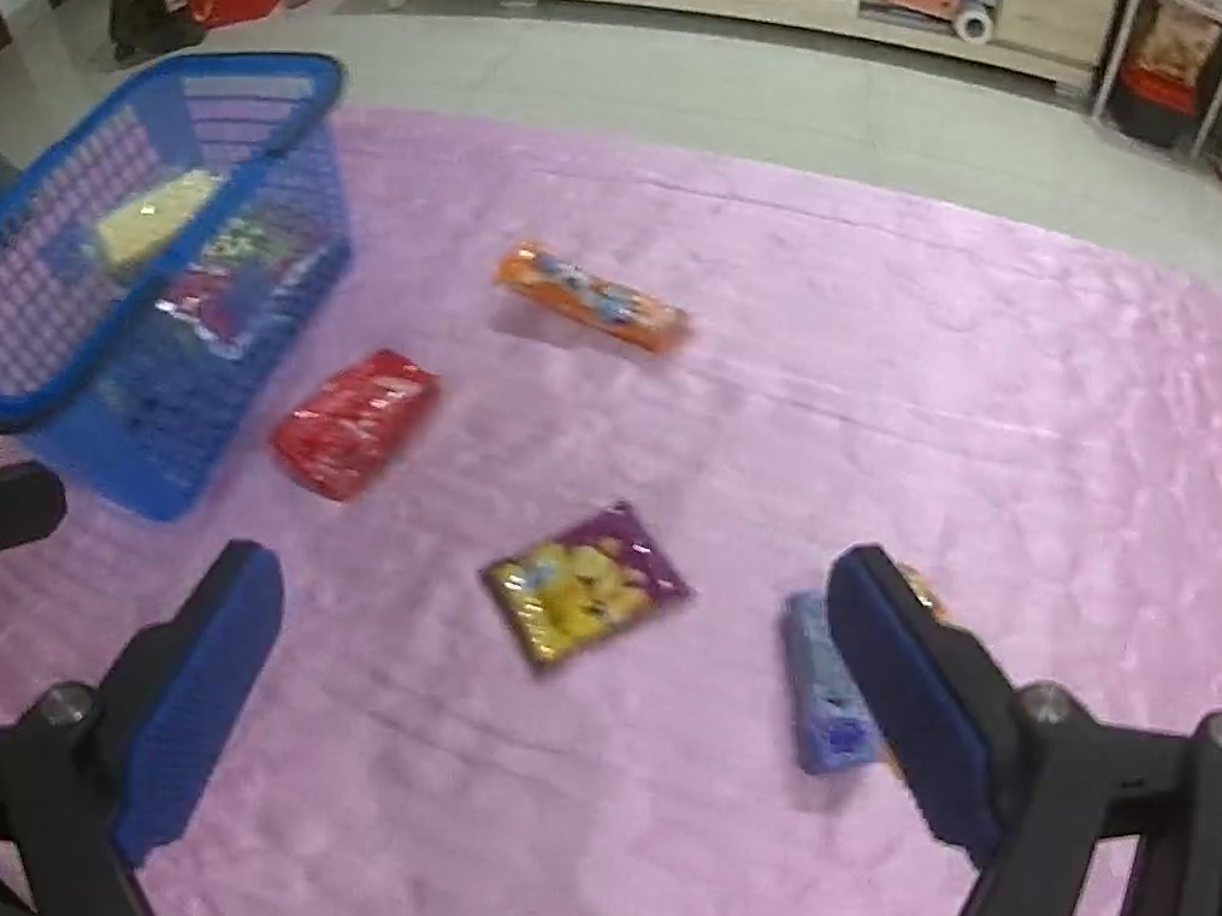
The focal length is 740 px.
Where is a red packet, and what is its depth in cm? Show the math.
Pixel: (366, 411)
Edges: (297, 480), (414, 363)
Size in the image = √((414 - 297)² + (480 - 363)²) = 165 px
Physical size ≈ 8.5 cm
Depth = focal length × physical size / size in the image = 740 × 8.5 / 165 = 38.1 cm
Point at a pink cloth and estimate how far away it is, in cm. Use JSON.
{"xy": [446, 867], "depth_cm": 23.0}
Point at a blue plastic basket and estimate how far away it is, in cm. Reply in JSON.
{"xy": [131, 400], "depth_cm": 27.4}
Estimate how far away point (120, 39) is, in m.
1.631
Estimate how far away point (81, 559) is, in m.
0.321
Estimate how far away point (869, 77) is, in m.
1.326
